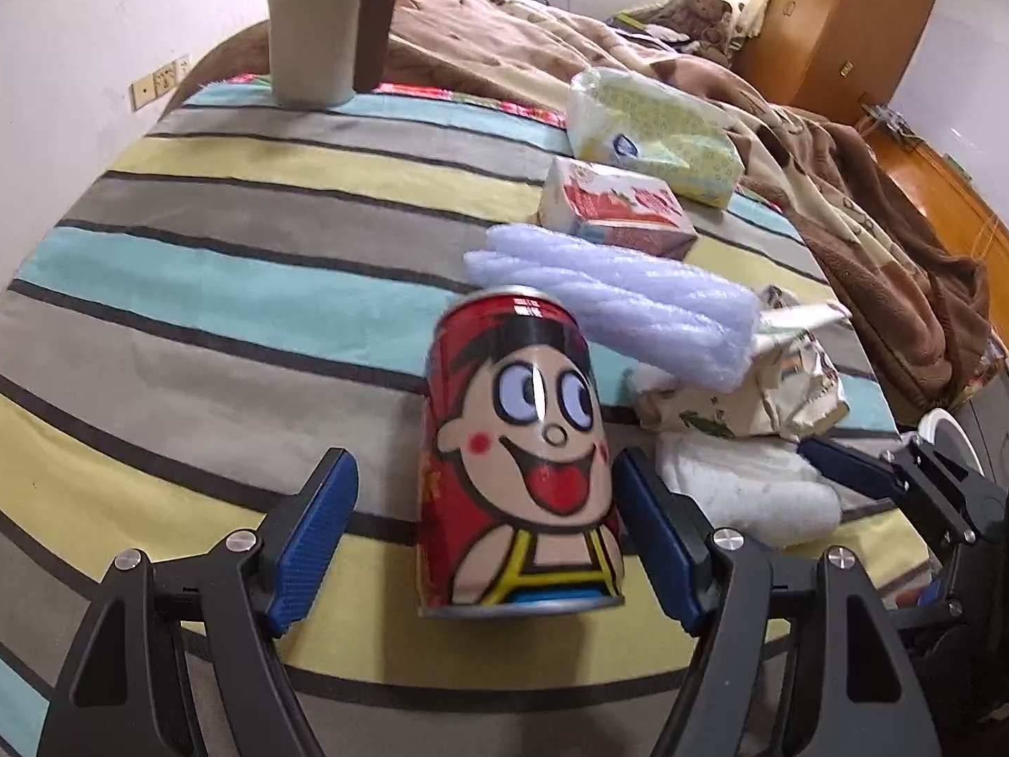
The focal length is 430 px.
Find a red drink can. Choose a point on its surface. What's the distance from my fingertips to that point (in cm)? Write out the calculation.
Where the fingertips would meet: at (488, 453), depth: about 13.1 cm
Red drink can: at (522, 457), depth: about 8.8 cm
Forward = object depth - fingertip depth = 8.8 - 13.1 = -4.3 cm
Right of the fingertips: about 0.7 cm
Down from the fingertips: about -1.0 cm
Straight-line distance = sqrt(forward^2 + right^2 + down^2) = sqrt((-4.3)^2 + 0.7^2 + (-1.0)^2) = 4.5 cm
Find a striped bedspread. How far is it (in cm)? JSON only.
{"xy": [215, 284], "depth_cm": 15.1}
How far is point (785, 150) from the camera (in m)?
0.560
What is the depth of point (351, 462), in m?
0.110
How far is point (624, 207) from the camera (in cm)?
19.3
